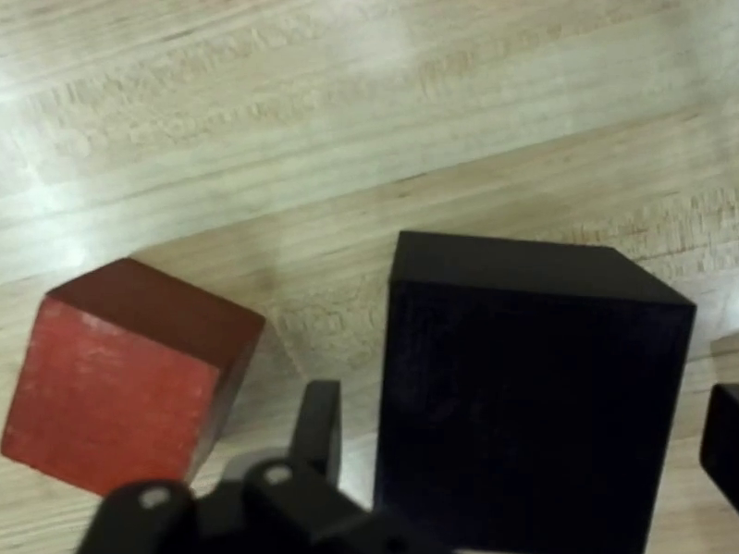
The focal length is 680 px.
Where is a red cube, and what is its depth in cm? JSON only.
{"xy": [142, 343], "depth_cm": 17.5}
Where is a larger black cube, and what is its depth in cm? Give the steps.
Position in the image: (541, 331)
Edge pixels: (383, 386), (675, 409)
Size in pixels = √((675 - 383)² + (409 - 386)²) = 293 px
Physical size ≈ 6.5 cm
Depth = focal length · physical size / size in pixels = 680 · 6.5 / 293 = 15.1 cm
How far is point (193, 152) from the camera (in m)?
0.208
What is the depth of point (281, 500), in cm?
10.7
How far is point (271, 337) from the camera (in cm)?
22.5
